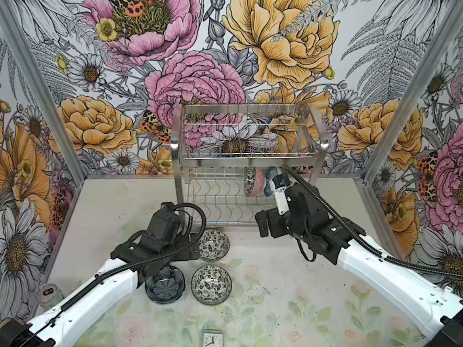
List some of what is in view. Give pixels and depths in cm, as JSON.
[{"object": "small square white clock", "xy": [213, 339], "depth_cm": 81.4}]
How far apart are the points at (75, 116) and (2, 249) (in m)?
0.496
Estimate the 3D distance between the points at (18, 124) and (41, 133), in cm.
11.3
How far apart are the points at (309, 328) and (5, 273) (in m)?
0.850
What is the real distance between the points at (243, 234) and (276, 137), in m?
0.389
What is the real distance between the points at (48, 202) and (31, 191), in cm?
10.1
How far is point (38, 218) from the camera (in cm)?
95.8
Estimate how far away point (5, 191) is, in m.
0.812
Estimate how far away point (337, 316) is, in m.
0.874
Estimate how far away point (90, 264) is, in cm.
97.1
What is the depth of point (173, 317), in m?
0.869
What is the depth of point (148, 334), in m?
0.838
